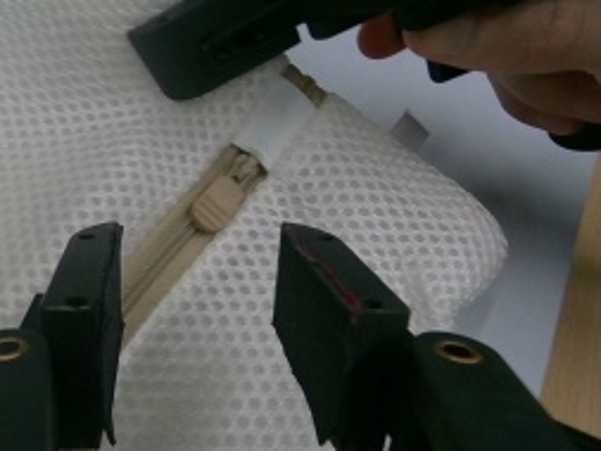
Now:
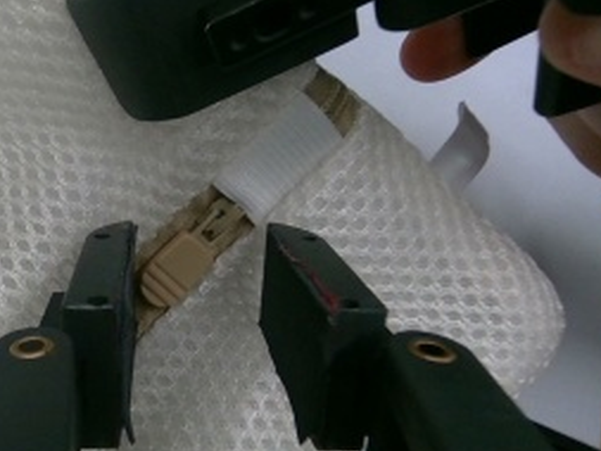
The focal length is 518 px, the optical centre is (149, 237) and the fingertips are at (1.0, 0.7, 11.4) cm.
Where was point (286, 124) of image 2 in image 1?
[276, 97]
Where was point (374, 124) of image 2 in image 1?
[337, 102]
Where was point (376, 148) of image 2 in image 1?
[344, 117]
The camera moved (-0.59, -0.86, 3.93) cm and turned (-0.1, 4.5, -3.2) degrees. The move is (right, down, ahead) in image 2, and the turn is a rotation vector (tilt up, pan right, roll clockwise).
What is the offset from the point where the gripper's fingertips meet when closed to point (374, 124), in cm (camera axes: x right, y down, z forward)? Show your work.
Match in image 1: (337, 102)
Lens distortion: small
With the camera's turn undone = (337, 102) rotated by (0.1, -4.5, 3.2) degrees = (299, 114)
Shift in x = 299 - 374 = -75 px
Pixels from centre = 299 - 149 = 150 px
Depth = (focal length × move right - pixels from centre × move ahead) / shift = (518 × (-0.59) - 150 × 3.93) / (-75) = (-305.62 - 589.5) / (-75) = -895.12 / (-75) = 11.9 cm
Right of the camera = (x - centre x) × depth / focal length = (374 - 149) × 11.9 / 518 = 5.2 cm
Down from the camera = (y - centre y) × depth / focal length = (124 - 237) × 11.9 / 518 = -2.6 cm
Offset = (right, down, depth) - fingertips = (5.2, -2.6, 11.9) - (1.0, 0.7, 11.4) = (4.2, -3.3, 0.5) cm
Would the fingertips close on that exact spot? no
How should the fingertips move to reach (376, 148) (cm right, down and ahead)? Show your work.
Match in image 1: (344, 117)
Lens distortion: small
With the camera's turn undone = (344, 117) rotated by (0.1, -4.5, 3.2) degrees = (305, 129)
Shift in x = 305 - 376 = -71 px
Pixels from centre = 305 - 149 = 156 px
Depth = (focal length × move right - pixels from centre × move ahead) / shift = (518 × (-0.59) - 156 × 3.93) / (-71) = (-305.62 - 613.08) / (-71) = -918.7 / (-71) = 12.9 cm
Right of the camera = (x - centre x) × depth / focal length = (376 - 149) × 12.9 / 518 = 5.7 cm
Down from the camera = (y - centre y) × depth / focal length = (148 - 237) × 12.9 / 518 = -2.2 cm
Offset = (right, down, depth) - fingertips = (5.7, -2.2, 12.9) - (1.0, 0.7, 11.4) = (4.7, -2.9, 1.5) cm
Would the fingertips close on that exact spot? no
